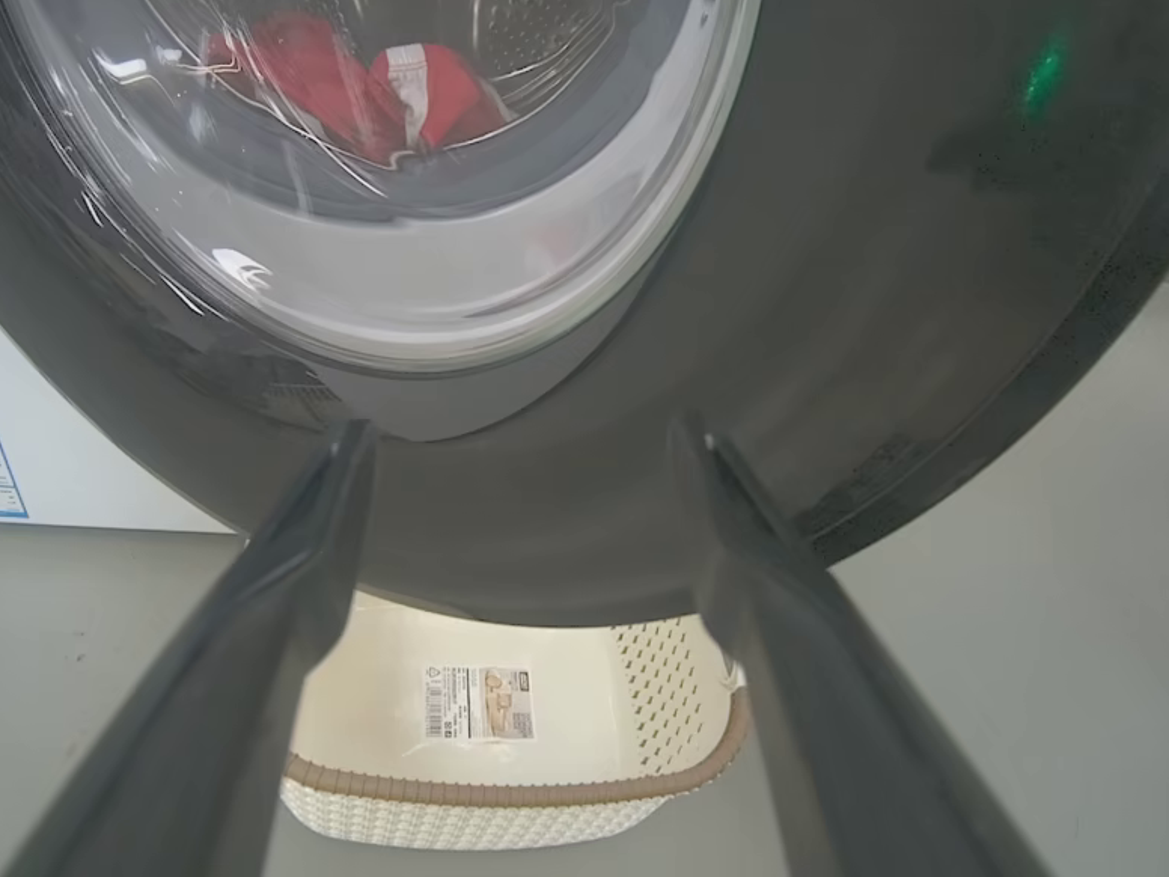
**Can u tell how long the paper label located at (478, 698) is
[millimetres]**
81 mm

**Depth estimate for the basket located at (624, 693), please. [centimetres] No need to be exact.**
57 cm

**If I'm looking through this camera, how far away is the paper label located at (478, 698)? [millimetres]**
559 mm

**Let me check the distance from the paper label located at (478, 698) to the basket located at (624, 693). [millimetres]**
115 mm

